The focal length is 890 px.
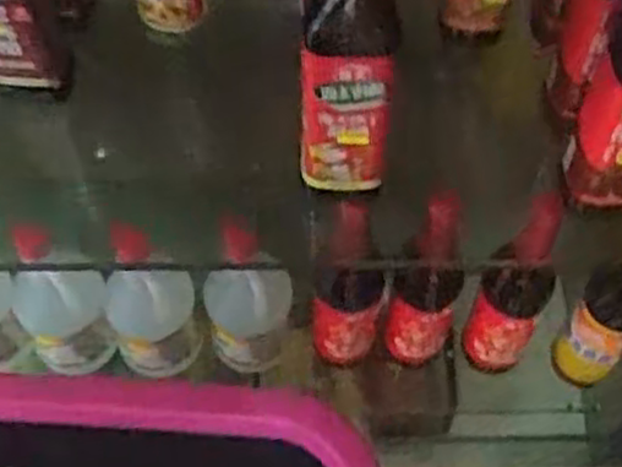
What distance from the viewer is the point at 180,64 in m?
0.81

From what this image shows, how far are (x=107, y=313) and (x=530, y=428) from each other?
0.49 m

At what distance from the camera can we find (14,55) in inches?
28.42

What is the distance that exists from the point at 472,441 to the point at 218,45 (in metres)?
0.55

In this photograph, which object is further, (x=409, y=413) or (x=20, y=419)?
(x=409, y=413)

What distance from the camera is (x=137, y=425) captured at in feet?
1.73

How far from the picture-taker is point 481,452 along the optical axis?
42.80 inches

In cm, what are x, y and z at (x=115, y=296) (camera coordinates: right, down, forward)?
(-18.9, 6.1, 88.1)

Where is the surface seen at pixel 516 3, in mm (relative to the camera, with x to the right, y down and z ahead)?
(183, -205, 786)

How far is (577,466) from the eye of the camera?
1156 mm

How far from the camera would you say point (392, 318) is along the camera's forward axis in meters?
0.88

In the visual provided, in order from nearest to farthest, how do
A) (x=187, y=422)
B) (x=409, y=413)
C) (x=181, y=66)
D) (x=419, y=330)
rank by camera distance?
(x=187, y=422) < (x=181, y=66) < (x=419, y=330) < (x=409, y=413)

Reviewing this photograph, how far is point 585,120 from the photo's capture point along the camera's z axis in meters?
0.64

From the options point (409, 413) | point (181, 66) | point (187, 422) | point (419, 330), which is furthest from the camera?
point (409, 413)

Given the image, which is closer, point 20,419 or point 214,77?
point 20,419

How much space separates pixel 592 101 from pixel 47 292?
0.54 metres

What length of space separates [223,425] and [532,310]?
413 millimetres

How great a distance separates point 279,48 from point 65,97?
0.20 meters

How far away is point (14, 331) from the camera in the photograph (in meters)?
0.91

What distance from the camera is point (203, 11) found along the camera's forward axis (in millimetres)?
770

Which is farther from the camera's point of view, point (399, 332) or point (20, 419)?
point (399, 332)

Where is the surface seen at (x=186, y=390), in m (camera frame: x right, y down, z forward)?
(-0.071, 0.091, 0.520)

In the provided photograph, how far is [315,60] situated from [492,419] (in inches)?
22.08
